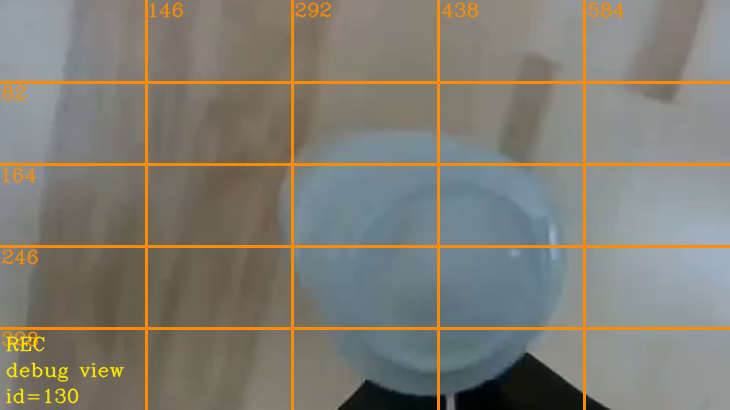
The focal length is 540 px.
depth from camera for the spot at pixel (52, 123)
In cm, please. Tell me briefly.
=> That's 11 cm.
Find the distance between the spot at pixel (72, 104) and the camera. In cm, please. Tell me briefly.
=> It's 11 cm away.
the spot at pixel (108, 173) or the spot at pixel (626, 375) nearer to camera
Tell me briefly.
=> The spot at pixel (108, 173) is nearer the lens.
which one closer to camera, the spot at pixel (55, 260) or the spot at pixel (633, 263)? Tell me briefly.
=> The spot at pixel (55, 260) is in front.
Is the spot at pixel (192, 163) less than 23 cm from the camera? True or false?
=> True.
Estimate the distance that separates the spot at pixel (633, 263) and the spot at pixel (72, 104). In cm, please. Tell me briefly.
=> Just about 14 cm.
